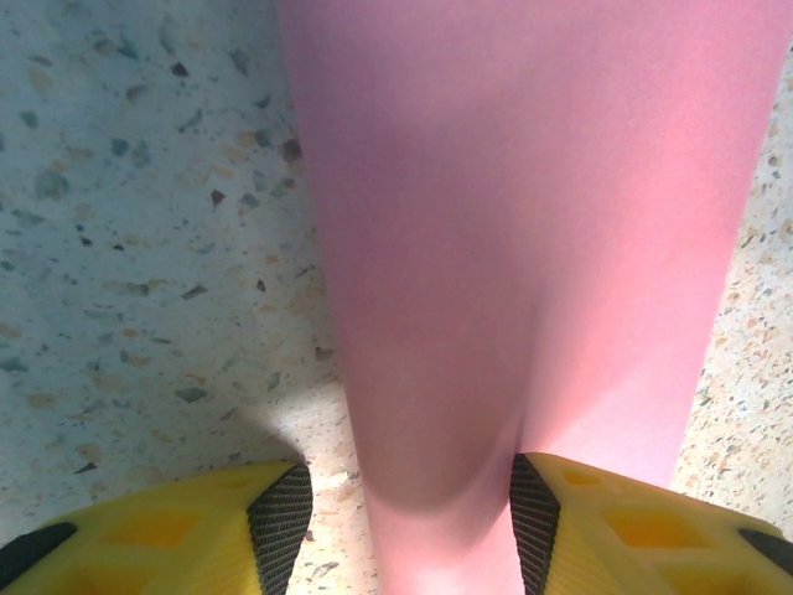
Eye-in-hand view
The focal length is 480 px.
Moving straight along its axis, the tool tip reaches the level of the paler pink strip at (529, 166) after 1 cm.
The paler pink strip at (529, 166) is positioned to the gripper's right.
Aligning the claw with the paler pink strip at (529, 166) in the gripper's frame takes 2 cm to the right and 6 cm up.
